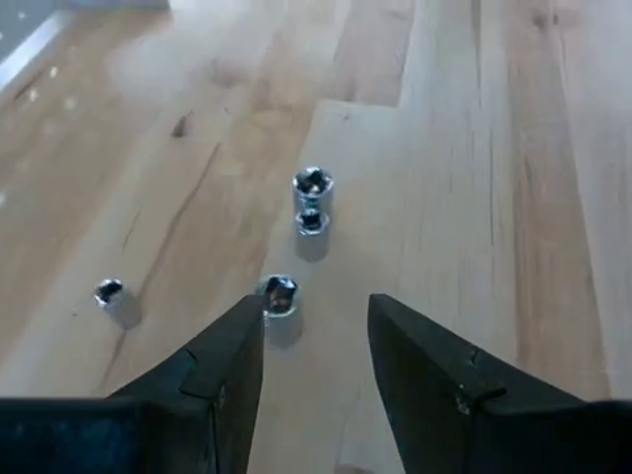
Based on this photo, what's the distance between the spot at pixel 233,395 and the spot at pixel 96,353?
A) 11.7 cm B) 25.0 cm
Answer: A
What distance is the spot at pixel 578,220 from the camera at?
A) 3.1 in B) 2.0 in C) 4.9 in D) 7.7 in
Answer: D
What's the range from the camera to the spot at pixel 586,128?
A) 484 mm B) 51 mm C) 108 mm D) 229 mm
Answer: D
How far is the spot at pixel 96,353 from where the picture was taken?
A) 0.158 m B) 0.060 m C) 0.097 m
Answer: A
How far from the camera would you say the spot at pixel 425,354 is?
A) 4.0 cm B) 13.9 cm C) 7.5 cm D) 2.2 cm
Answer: C
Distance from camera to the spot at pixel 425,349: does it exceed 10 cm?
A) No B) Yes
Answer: A
